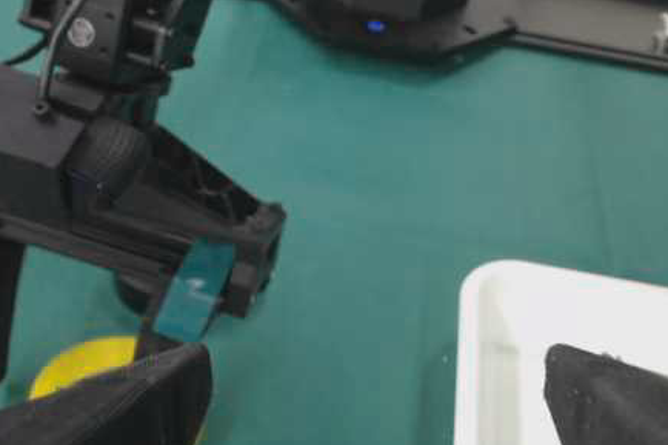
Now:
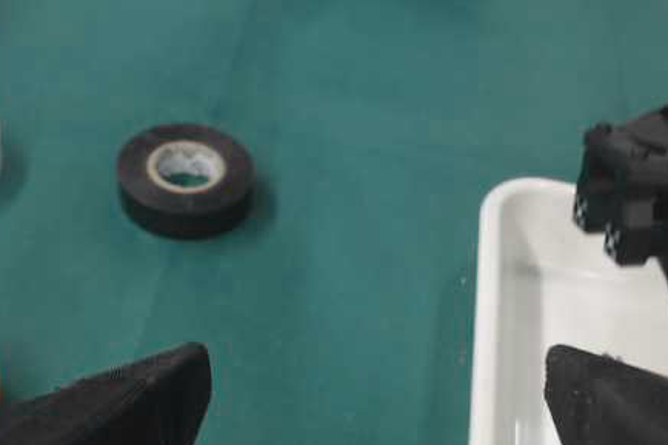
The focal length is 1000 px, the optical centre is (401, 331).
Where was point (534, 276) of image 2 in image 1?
[512, 353]
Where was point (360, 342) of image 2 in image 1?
[345, 419]
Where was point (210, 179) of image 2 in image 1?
hidden
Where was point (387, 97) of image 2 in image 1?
[370, 184]
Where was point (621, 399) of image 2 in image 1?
on the gripper
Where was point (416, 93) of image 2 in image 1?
[398, 180]
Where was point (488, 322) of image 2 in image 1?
[469, 398]
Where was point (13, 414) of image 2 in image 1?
on the gripper
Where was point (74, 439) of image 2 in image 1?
on the gripper
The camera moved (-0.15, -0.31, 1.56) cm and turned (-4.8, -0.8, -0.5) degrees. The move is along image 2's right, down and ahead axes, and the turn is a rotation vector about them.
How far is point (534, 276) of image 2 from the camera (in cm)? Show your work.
In image 1: (512, 353)
Lens distortion: small
Without the rotation = (512, 353) rotated by (4.8, 0.8, 0.5) degrees = (527, 270)
Shift in x = 527 - 534 = -7 px, too small to triangulate
Estimated depth ≈ 49.8 cm
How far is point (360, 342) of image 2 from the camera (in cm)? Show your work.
In image 1: (345, 419)
Lens distortion: small
Without the rotation = (345, 419) rotated by (4.8, 0.8, 0.5) degrees = (359, 335)
Shift in y = 335 - 342 = -7 px, too small to triangulate
Estimated depth ≈ 45.4 cm
